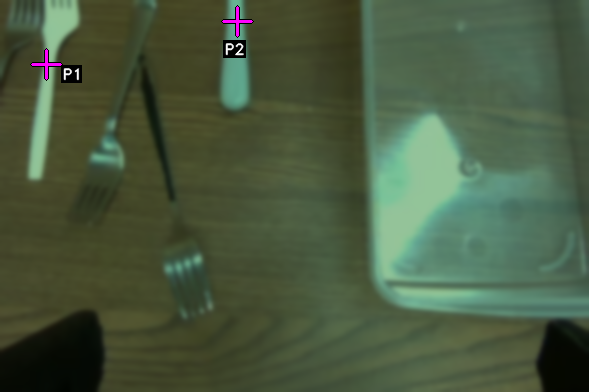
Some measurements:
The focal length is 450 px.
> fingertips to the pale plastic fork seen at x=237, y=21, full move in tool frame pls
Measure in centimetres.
Left by 6.9 centimeters, up by 2.5 centimeters and forward by 30.5 centimeters.
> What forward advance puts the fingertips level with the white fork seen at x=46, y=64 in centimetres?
27.5 centimeters.
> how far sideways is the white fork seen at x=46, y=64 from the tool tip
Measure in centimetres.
Left by 21.3 centimeters.
